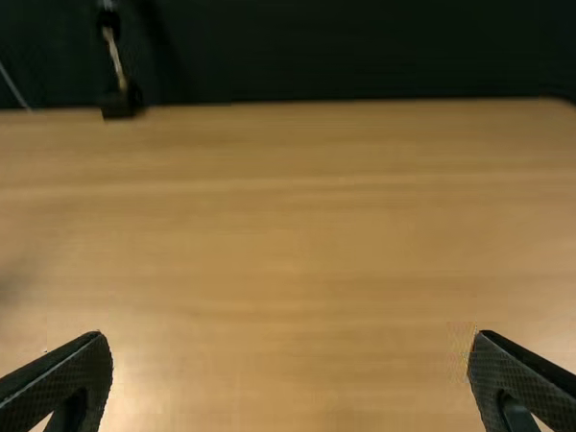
How much more remote from the camera is the spot at pixel (495,251) than the spot at pixel (286,348)?
(A) 7.6 centimeters
(B) 27.9 centimeters
(C) 4.0 centimeters
(D) 14.5 centimeters
A
How much more remote from the camera is the spot at pixel (391,184) than the spot at pixel (5,396)?
(A) 159.3 centimeters
(B) 35.0 centimeters
(C) 339.8 centimeters
(D) 74.7 centimeters
B
How much more remote from the camera is the spot at pixel (544,115) than the spot at pixel (356,143)?
(A) 4.0 centimeters
(B) 7.6 centimeters
(C) 2.1 centimeters
(D) 1.1 centimeters
B
For this image, is the spot at pixel (429,93) less than 40 centimeters away from the camera?
(A) Yes
(B) No
B
Tell me how far it is between the spot at pixel (5,396) and the spot at pixel (544,115).
(A) 336.2 centimeters
(B) 152.8 centimeters
(C) 739.6 centimeters
(D) 69.5 centimeters
D
What's the straight distance from the spot at pixel (391,184) over to the spot at pixel (429,93)?
(A) 5.5 centimeters
(B) 33.7 centimeters
(C) 18.4 centimeters
(D) 10.1 centimeters
B
